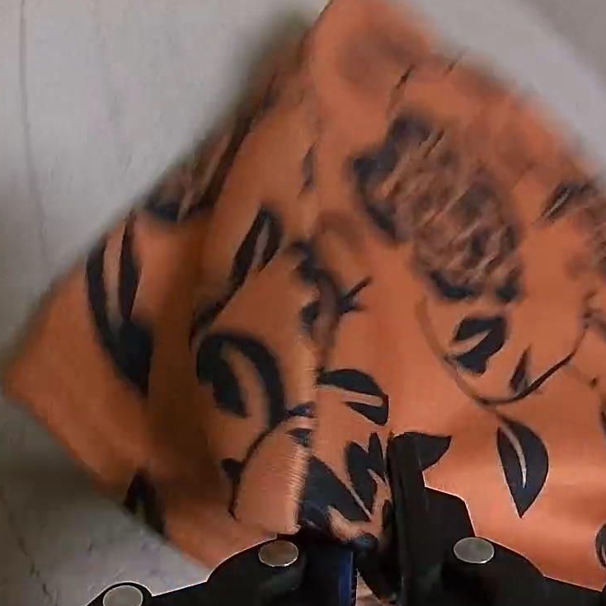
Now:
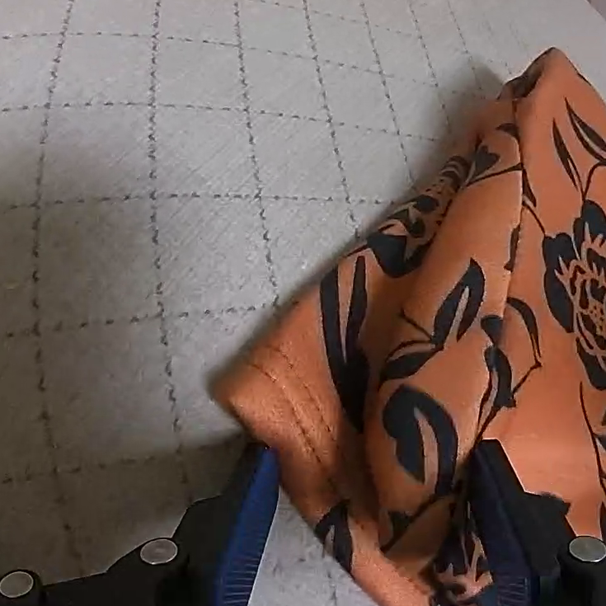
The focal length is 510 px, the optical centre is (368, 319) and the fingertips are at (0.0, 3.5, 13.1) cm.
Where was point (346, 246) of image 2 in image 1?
[126, 211]
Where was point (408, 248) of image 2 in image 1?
[185, 201]
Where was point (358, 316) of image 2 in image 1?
[132, 279]
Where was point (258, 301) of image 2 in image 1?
[35, 286]
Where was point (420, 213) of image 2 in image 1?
[200, 165]
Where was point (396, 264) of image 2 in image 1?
[174, 219]
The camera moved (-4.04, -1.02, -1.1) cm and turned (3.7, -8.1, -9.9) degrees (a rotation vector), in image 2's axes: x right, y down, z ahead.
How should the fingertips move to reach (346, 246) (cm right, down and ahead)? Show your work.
Match in image 1: (126, 211)
Lens distortion: too large to triangulate
Estimated depth ≈ 16.9 cm
Right of the camera = (x - centre x) · depth / focal length = (346 - 368) · 16.9 / 510 = -0.7 cm
Down from the camera = (y - centre y) · depth / focal length = (246 - 319) · 16.9 / 510 = -2.4 cm
From the fingertips = (right, down, depth) - fingertips = (-0.7, -2.4, 16.9) - (0.0, 3.5, 13.1) = (-0.7, -5.9, 3.8) cm
Would closing now pinch that exact spot? no
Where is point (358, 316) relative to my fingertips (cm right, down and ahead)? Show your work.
Match in image 1: (132, 279)
Lens distortion: too large to triangulate
Estimated depth ≈ 14.0 cm
Right of the camera = (x - centre x) · depth / focal length = (358 - 368) · 14.0 / 510 = -0.3 cm
Down from the camera = (y - centre y) · depth / focal length = (316 - 319) · 14.0 / 510 = -0.1 cm
From the fingertips = (right, down, depth) - fingertips = (-0.3, -0.1, 14.0) - (0.0, 3.5, 13.1) = (-0.3, -3.6, 0.9) cm
Would closing now pinch that exact spot? no
